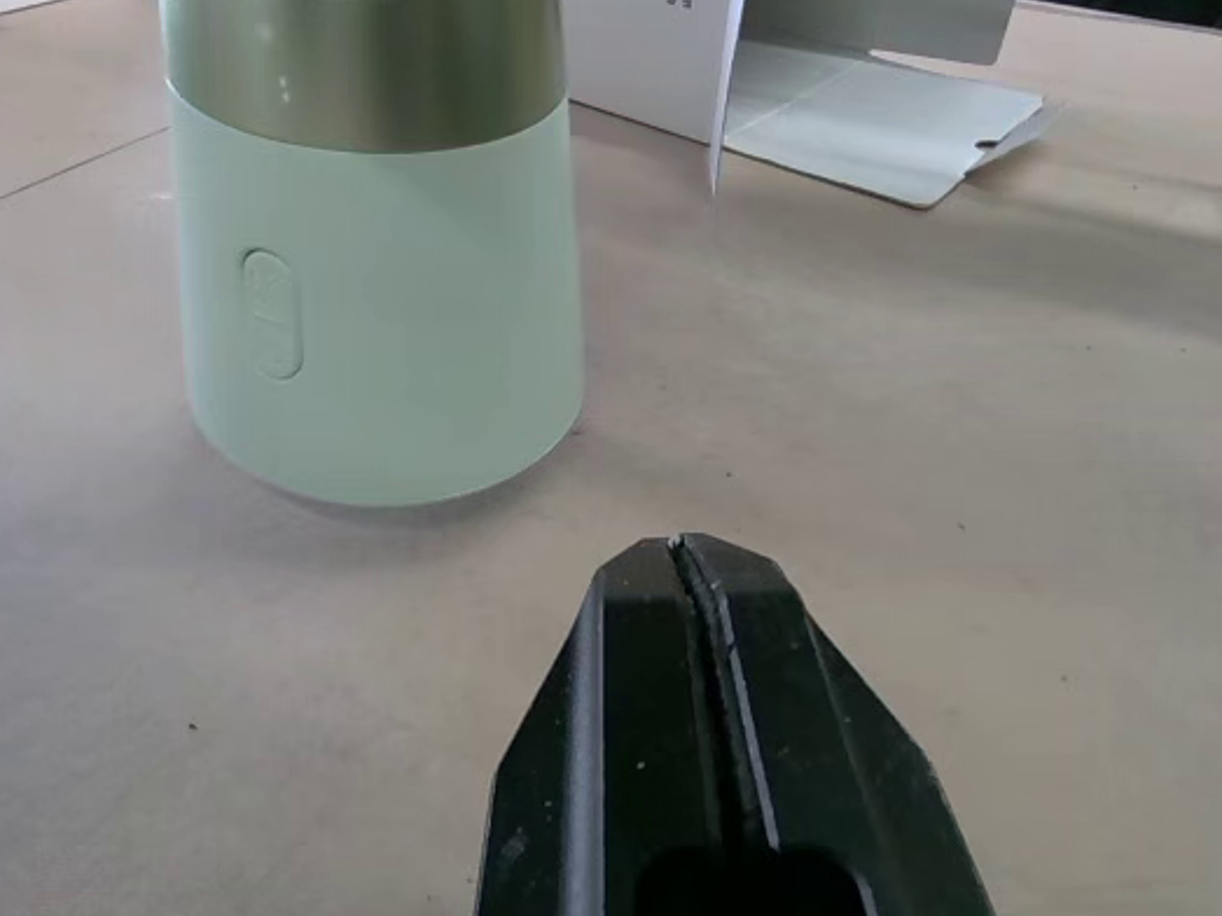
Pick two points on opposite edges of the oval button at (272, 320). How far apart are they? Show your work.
Real size ≈ 2.2 cm
Edge pixels: (263, 252), (281, 379)
Apparent size = √((281 − 263)² + (379 − 252)²) = 128 px
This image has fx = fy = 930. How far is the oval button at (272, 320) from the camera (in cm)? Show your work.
Depth = focal length × real size / apparent size = 930 × 2.2 / 128 = 16.0 cm
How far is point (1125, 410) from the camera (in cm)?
23.8
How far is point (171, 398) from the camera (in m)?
0.213
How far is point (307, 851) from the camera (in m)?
0.133
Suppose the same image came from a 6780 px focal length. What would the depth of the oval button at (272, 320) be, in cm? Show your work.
Depth = focal length × real size / apparent size = 6780 × 2.2 / 128 = 116.5 cm
